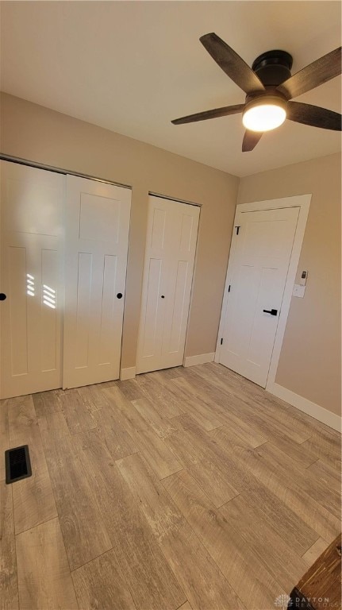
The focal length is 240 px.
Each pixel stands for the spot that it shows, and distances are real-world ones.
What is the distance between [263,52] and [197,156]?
140 centimetres

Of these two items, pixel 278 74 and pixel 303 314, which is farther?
pixel 303 314

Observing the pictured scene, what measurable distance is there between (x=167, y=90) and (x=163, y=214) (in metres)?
1.13

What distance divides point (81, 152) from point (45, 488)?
249 cm

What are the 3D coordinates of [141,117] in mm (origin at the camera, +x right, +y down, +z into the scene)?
(-232, -1480, 1912)

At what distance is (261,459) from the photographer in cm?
183

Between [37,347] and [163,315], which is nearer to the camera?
[37,347]

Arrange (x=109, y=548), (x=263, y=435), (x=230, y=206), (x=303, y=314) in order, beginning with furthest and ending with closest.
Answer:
(x=230, y=206)
(x=303, y=314)
(x=263, y=435)
(x=109, y=548)

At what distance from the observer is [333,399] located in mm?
2281

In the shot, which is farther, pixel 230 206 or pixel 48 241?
pixel 230 206

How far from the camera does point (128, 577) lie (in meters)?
1.09

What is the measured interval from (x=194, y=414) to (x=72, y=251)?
188 cm

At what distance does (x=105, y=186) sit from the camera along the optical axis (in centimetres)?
225

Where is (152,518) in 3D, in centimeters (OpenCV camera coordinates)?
(-10, 118, 134)

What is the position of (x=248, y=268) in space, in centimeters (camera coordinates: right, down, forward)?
(97, -46, 301)

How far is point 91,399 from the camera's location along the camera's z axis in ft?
7.66

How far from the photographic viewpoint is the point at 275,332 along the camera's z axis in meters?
2.73

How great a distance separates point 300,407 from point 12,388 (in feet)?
9.27

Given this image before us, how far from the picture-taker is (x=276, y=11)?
1.03 metres

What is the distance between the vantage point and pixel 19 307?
6.85ft

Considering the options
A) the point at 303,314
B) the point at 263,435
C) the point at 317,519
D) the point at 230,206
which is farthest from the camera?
the point at 230,206

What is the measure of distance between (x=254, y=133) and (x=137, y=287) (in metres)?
1.67

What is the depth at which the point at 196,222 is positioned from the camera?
2881 millimetres
